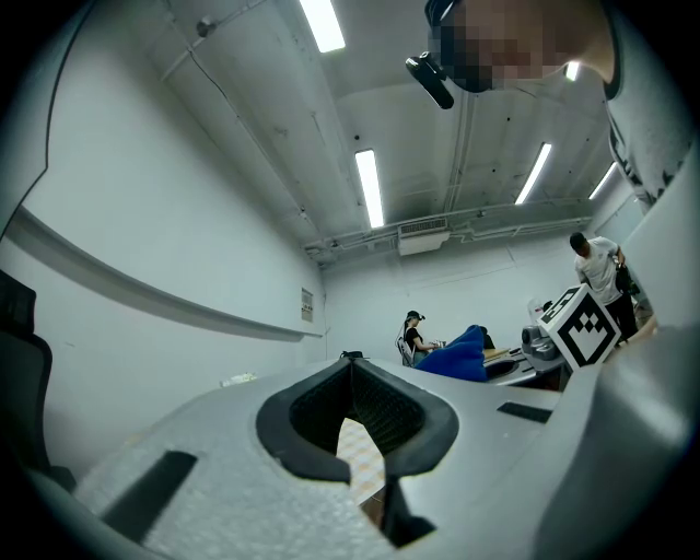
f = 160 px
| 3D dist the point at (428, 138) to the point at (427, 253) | 2.17 m |
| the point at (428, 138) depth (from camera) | 1.70 m |
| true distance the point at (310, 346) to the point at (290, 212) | 2.22 m |
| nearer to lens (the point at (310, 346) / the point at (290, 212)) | The point at (290, 212) |
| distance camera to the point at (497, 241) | 2.96 m |
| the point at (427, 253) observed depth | 3.29 m |
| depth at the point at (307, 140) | 1.61 m |
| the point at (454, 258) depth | 3.10 m |
